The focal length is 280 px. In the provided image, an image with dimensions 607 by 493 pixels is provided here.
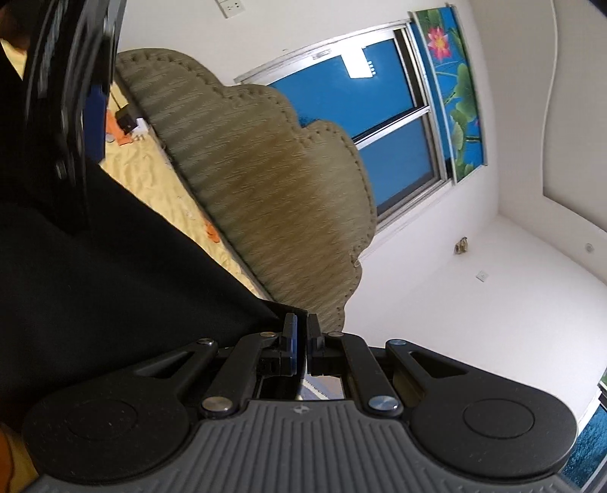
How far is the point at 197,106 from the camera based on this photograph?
0.954m

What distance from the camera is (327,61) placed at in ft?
3.788

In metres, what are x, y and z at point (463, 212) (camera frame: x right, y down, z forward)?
(1.315, -0.359, 2.036)

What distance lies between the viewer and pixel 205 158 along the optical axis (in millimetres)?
1071

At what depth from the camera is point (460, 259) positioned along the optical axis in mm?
2172

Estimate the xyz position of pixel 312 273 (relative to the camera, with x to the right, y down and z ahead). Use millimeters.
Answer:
(62, 100, 1616)

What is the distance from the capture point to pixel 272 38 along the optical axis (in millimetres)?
969

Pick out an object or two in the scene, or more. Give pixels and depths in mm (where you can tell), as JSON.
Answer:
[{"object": "charger", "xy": [127, 120], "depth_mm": 445}, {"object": "pants", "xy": [114, 266]}]

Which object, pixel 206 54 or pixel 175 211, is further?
pixel 206 54

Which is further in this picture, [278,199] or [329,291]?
[329,291]

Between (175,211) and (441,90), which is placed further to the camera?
(441,90)

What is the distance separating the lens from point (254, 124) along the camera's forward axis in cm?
108.6

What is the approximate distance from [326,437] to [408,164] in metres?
1.861

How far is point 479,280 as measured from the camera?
1.970 metres

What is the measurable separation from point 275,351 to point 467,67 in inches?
84.50

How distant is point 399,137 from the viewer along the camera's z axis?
152.9 cm

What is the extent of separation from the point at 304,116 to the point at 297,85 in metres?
0.160

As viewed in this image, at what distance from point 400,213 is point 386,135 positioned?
513 mm
